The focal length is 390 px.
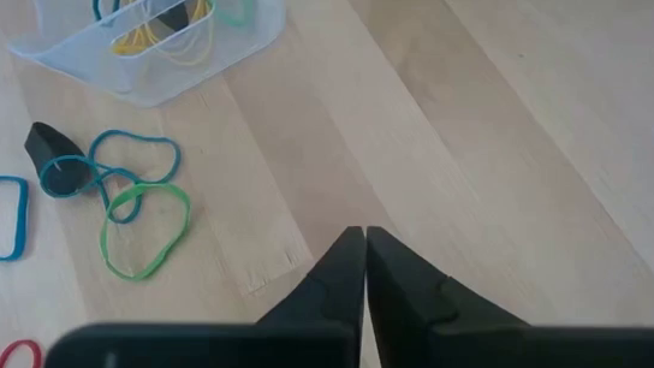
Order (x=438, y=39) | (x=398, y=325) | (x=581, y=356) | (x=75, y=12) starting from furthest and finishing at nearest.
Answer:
(x=75, y=12), (x=438, y=39), (x=398, y=325), (x=581, y=356)

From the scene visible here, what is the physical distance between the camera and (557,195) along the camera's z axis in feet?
0.647

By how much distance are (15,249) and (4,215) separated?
0.093 feet

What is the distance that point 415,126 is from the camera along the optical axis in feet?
0.719

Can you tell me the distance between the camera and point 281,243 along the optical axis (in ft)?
0.716

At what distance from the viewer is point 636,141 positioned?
19.6cm

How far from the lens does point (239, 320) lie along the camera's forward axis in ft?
0.697

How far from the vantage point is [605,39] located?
0.691 ft

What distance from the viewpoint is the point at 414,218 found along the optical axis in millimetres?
208

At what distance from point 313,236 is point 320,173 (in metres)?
0.036

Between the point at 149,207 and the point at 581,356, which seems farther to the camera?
the point at 149,207

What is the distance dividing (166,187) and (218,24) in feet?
0.333

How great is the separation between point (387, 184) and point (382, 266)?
13.3 centimetres

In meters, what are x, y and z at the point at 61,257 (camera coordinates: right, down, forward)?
(-0.169, 0.047, 0.243)

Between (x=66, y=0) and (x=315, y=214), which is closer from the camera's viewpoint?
(x=315, y=214)

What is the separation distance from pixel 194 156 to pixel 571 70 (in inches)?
8.72

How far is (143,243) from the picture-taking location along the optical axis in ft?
0.769

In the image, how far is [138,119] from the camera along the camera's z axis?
0.840 feet

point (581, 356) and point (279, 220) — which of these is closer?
point (581, 356)

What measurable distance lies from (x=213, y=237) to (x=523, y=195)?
17.1 centimetres

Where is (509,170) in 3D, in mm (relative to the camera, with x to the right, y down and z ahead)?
(95, -7, 204)

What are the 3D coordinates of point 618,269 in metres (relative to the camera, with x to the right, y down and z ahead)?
(0.138, 0.041, 0.184)

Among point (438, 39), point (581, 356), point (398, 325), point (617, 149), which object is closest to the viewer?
point (581, 356)
